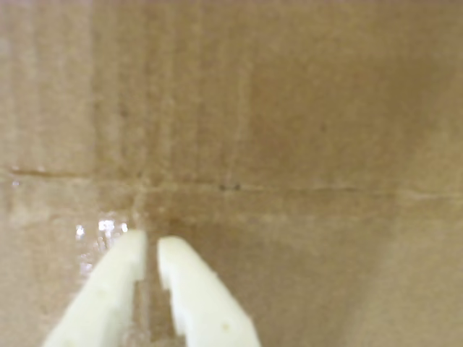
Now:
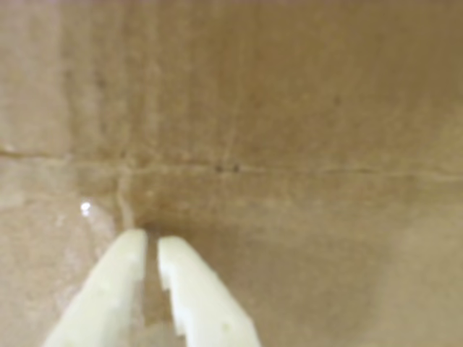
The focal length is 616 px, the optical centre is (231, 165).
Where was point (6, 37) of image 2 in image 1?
[47, 74]
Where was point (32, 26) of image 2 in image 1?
[69, 66]
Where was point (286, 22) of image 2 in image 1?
[279, 64]
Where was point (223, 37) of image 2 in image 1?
[227, 76]
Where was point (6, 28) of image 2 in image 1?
[47, 67]
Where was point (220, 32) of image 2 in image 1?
[224, 72]
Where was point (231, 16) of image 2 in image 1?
[234, 59]
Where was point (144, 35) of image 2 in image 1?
[162, 73]
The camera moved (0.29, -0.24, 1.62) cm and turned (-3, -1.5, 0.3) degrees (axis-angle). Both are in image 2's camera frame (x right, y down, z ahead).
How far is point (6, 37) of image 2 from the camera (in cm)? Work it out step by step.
Same point in image 1: (47, 74)
Lens distortion: small
Corrected for the turn = (47, 74) rotated by (3, 1.5, -0.3) degrees = (62, 42)
Disparity in x = 62 − 6 = 56 px
Pixels from centre = 62 − 231 = -169 px
Depth = (focal length × move right − pixels from centre × move ahead) ÷ disparity = (616 × 0.29 − (-169) × 1.62) ÷ 56 = (178.64 − (-273.78)) ÷ 56 = 452.42 ÷ 56 = 8.1 cm
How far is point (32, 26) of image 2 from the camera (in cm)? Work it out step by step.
Same point in image 1: (69, 66)
Lens distortion: small
Corrected for the turn = (69, 66) rotated by (3, 1.5, -0.3) degrees = (84, 34)
Disparity in x = 84 − 32 = 52 px
Pixels from centre = 84 − 231 = -147 px
Depth = (focal length × move right − pixels from centre × move ahead) ÷ disparity = (616 × 0.29 − (-147) × 1.62) ÷ 52 = (178.64 − (-238.14)) ÷ 52 = 416.78 ÷ 52 = 8.0 cm
